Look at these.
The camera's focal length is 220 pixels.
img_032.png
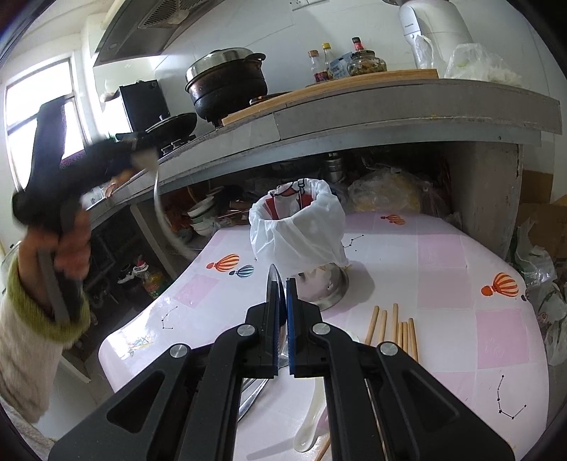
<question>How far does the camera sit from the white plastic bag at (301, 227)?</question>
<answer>25.9 centimeters</answer>
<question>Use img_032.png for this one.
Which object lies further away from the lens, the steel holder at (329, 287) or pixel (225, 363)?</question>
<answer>The steel holder at (329, 287)</answer>
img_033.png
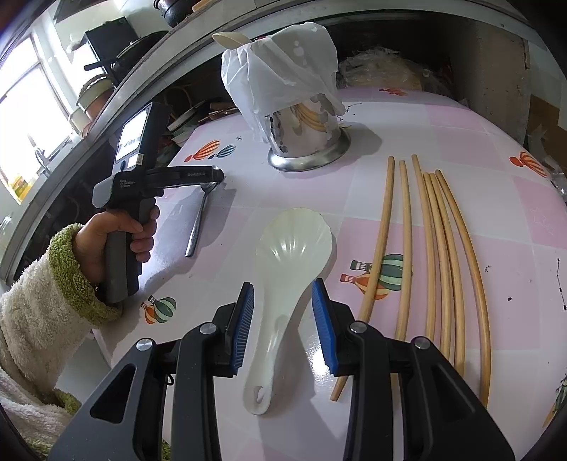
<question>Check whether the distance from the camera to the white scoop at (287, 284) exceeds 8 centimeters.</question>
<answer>Yes</answer>
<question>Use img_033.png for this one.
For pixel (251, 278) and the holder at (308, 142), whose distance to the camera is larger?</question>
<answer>The holder at (308, 142)</answer>
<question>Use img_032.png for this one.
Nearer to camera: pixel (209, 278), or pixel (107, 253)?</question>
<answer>Pixel (209, 278)</answer>
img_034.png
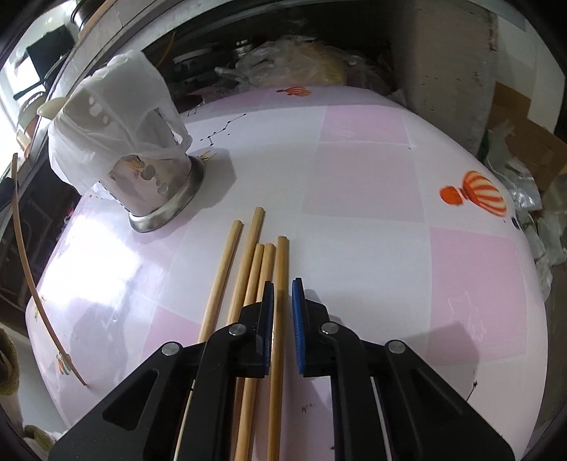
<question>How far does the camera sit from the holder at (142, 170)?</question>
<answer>16.7 centimeters</answer>
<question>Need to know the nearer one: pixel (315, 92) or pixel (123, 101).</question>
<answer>Pixel (123, 101)</answer>
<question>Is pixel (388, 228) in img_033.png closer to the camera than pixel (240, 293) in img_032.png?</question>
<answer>Yes</answer>
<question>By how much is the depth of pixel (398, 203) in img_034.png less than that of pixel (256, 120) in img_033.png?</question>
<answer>6.9 centimeters</answer>
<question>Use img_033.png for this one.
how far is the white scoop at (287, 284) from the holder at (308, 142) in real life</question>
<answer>16.6 centimeters</answer>
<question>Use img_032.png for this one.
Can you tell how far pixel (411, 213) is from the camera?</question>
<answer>45.4 centimeters</answer>
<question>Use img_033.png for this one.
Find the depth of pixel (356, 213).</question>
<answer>19.1 centimeters</answer>
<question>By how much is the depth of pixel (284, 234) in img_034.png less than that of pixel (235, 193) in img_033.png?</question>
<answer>11.7 centimeters</answer>
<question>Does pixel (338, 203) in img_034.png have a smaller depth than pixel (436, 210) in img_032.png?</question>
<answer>Yes</answer>
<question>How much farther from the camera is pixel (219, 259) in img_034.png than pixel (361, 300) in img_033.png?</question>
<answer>2.2 centimeters</answer>
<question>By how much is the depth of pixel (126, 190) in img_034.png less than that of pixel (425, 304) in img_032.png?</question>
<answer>8.4 centimeters</answer>
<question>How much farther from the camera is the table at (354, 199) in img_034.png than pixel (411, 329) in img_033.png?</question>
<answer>4.8 centimeters</answer>
